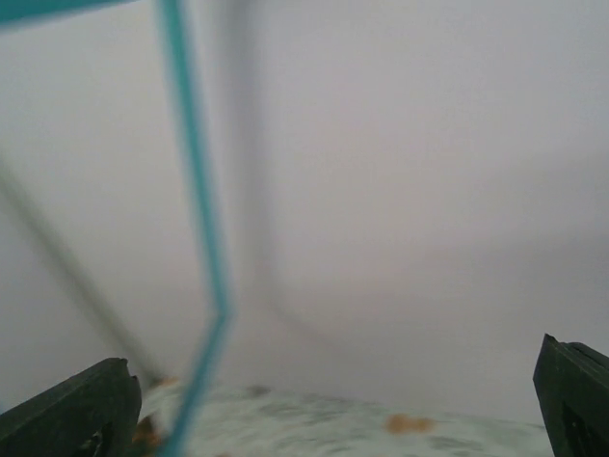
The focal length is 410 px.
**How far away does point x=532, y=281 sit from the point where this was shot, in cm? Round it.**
43 centimeters

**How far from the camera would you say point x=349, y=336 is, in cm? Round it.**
63 centimeters

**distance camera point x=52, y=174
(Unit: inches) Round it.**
30 inches

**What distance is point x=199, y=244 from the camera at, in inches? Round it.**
27 inches

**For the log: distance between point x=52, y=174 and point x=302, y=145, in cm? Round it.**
54 centimeters

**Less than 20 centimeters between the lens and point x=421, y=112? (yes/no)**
no

